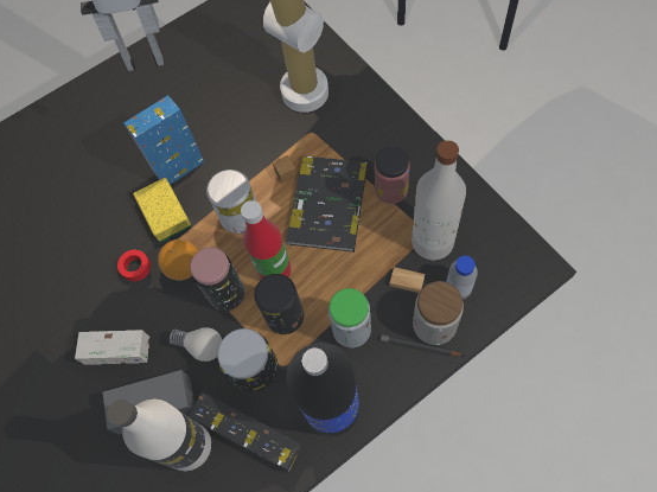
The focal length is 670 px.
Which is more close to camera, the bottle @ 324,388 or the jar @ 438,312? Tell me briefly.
Checking the bottle @ 324,388 against the jar @ 438,312, the one with less depth is the bottle.

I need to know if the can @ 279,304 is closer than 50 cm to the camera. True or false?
false

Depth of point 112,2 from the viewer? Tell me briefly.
Point 112,2 is at a depth of 80.1 cm.

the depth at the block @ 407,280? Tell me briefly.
In camera coordinates, the block @ 407,280 has a depth of 114.3 cm.

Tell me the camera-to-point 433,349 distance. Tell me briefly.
Relative to the camera, point 433,349 sits at a depth of 109.7 cm.

